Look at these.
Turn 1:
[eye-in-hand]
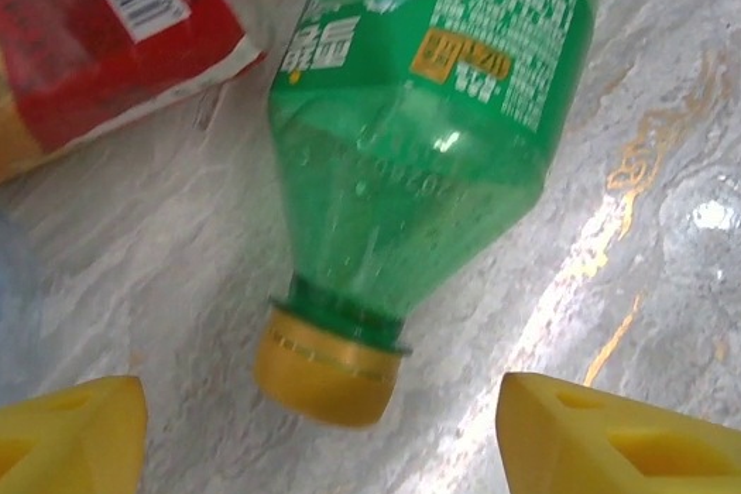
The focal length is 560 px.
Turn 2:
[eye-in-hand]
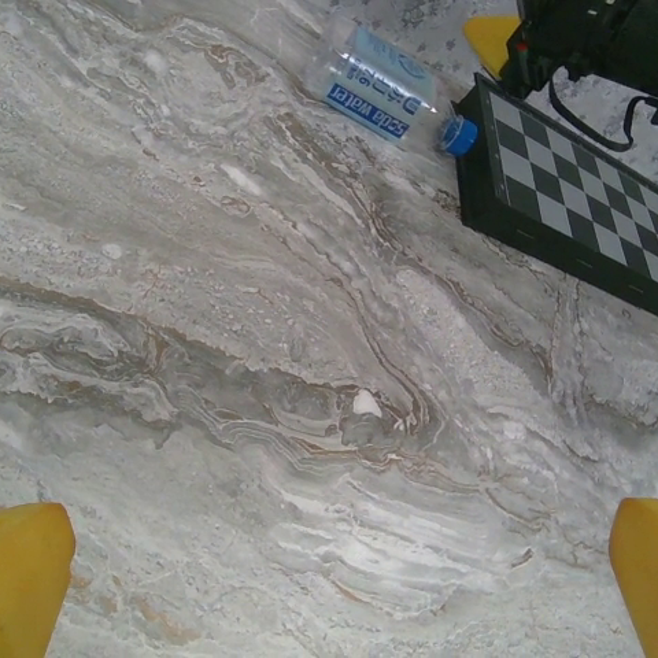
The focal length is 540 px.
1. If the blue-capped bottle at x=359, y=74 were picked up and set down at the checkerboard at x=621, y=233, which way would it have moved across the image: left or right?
right
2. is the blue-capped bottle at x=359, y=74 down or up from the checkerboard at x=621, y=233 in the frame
up
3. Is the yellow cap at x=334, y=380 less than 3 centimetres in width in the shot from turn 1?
yes
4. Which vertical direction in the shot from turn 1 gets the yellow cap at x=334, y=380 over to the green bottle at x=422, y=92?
up
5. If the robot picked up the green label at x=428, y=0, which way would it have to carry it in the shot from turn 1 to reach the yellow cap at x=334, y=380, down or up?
down
